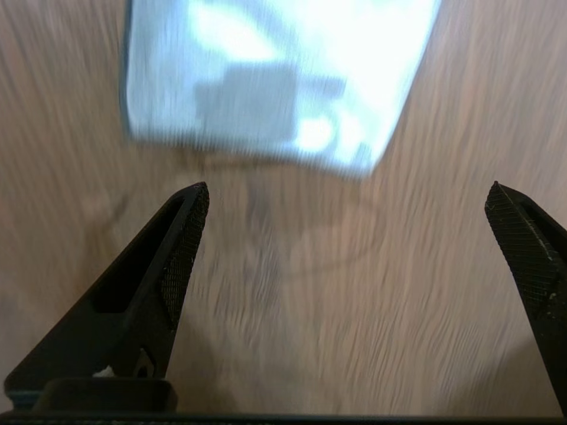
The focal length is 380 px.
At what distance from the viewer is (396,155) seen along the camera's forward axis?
0.997 ft

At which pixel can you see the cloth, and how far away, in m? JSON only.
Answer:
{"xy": [277, 82], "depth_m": 0.255}

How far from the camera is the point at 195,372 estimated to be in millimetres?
410

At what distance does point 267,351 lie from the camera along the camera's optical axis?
1.325ft

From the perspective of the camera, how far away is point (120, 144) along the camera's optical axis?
0.933 feet

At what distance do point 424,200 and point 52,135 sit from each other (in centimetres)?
29.1

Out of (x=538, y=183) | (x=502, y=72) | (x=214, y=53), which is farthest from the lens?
(x=538, y=183)

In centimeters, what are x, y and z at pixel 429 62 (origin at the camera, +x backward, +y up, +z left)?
(-27.0, 11.1, -10.7)

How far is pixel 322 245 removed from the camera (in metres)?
0.341

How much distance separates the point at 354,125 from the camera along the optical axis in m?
0.276

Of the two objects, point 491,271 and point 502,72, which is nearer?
point 502,72

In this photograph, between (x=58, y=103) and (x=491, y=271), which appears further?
(x=491, y=271)

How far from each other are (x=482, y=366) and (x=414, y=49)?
0.390 m

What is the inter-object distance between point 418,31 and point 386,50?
0.025m

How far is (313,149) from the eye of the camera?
28.5cm

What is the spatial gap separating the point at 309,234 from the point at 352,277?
0.067m

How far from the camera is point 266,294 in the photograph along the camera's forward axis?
36.5 centimetres

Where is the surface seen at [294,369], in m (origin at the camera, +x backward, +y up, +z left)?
(-0.422, -0.173, -0.012)
